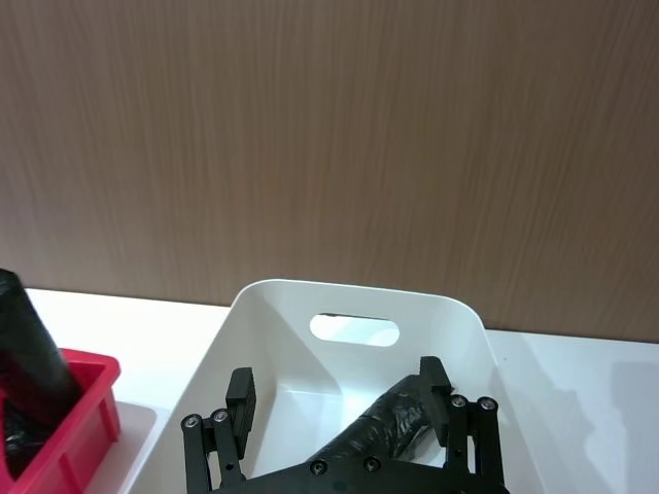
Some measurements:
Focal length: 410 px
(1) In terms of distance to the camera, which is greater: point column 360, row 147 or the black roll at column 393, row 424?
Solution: Point column 360, row 147
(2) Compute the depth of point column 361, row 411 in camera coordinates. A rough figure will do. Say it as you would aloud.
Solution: Fifteen inches
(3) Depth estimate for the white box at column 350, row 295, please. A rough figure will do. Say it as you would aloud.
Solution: Thirteen inches
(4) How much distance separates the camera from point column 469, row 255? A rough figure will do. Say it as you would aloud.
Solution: Eighteen inches
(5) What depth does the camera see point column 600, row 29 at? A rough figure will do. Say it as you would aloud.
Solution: Thirteen inches
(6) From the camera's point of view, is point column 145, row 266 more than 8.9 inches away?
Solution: Yes
